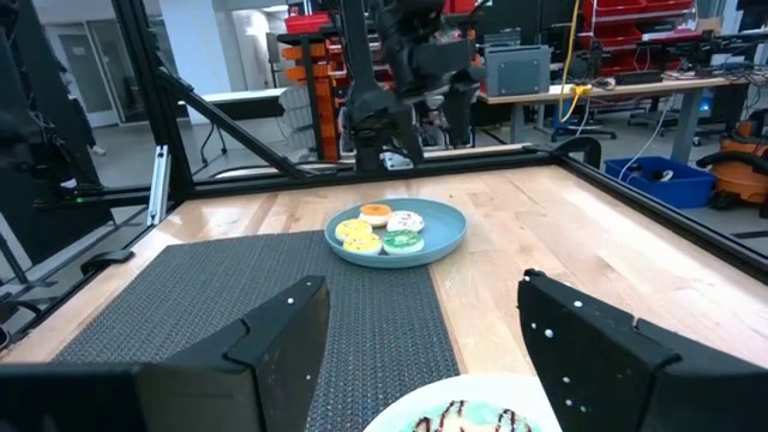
forward end effector travel left to the round white plate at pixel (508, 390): 98 millimetres
gripper lateral delta to the round white plate: 66 millimetres right
